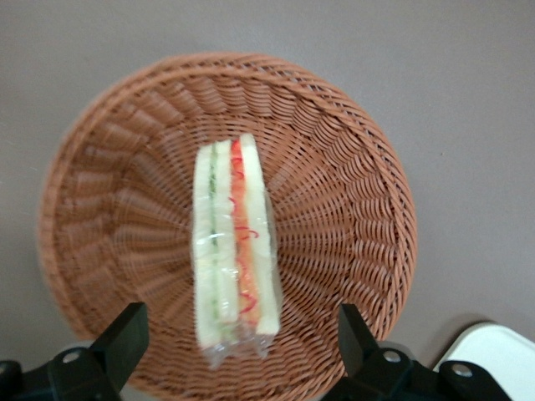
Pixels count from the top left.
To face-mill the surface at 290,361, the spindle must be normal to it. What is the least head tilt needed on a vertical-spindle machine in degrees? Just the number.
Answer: 58
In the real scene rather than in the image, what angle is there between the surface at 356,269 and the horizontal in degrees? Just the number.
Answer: 63
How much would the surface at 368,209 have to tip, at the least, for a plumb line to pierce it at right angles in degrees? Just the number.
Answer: 64
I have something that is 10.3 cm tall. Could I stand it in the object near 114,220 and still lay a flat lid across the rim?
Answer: nope
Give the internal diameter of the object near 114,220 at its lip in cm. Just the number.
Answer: 26.6
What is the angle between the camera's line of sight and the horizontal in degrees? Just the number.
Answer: 80
